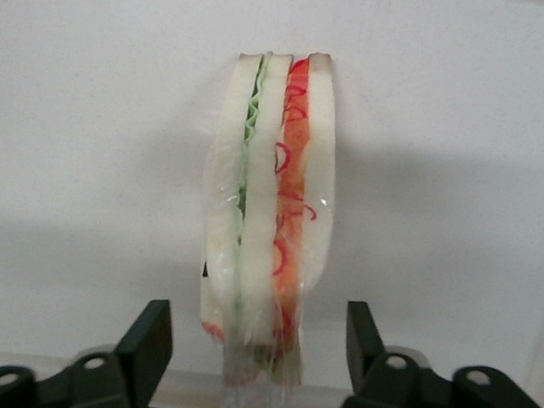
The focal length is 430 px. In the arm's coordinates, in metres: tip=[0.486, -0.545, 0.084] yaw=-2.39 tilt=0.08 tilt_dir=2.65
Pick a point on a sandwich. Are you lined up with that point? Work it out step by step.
Sandwich: pixel (269, 219)
Where the gripper would land: (261, 317)
Error right in the image ~ 0.004 m
Error up in the image ~ 0.036 m
Image right, in the arm's axes = (cos(yaw), sin(yaw)) = (cos(-2.39), sin(-2.39)) = (-0.731, -0.683)
Image up, in the arm's axes = (-sin(yaw), cos(yaw)) = (0.683, -0.731)
Move = error right * image right + error up * image up = 0.004 * (-0.731, -0.683) + 0.036 * (0.683, -0.731) = (0.022, -0.029) m
Target = tip + move = (0.486, -0.545) + (0.022, -0.029) = (0.508, -0.574) m
Length of the move = sqrt(0.022**2 + (-0.029)**2) = 0.036 m
Lined up (within 0.02 m)? 0.036 >= 0.02, so no
